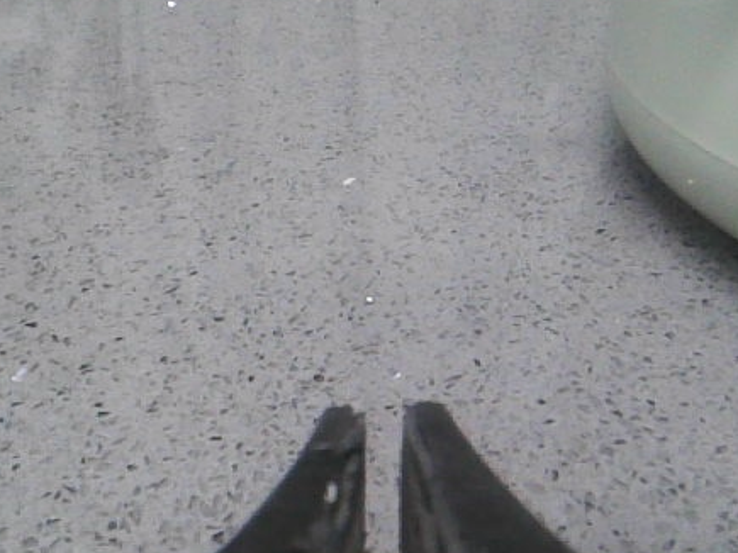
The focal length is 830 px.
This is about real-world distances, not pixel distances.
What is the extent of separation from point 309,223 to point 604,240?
0.288 ft

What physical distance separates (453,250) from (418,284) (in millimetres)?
20

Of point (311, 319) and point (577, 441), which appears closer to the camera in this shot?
point (577, 441)

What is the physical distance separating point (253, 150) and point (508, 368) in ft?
0.443

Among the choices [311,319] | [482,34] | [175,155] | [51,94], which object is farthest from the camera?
[482,34]

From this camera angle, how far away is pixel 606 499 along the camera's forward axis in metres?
0.168

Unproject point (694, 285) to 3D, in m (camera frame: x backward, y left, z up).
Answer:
(-0.227, -0.088, -0.003)

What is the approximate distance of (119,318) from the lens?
8.43 inches

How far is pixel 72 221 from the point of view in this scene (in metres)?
0.251

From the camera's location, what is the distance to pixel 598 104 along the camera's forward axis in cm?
32.7

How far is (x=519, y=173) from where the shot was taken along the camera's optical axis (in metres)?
0.279

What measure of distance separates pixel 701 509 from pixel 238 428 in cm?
9.6

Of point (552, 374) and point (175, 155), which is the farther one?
point (175, 155)

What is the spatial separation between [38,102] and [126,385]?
172mm

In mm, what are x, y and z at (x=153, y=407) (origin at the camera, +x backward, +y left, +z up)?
(-188, 48, -29)

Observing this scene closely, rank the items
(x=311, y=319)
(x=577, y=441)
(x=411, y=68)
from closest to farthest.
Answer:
(x=577, y=441) < (x=311, y=319) < (x=411, y=68)

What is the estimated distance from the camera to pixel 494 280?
0.750 ft

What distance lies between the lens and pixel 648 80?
0.739 feet

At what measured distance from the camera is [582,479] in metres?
0.172

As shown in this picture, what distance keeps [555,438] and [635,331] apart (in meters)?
0.046

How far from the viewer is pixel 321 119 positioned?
1.026ft

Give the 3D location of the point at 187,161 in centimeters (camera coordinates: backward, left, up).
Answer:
(-28.4, 6.1, 3.9)

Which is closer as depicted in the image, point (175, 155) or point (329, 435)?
point (329, 435)
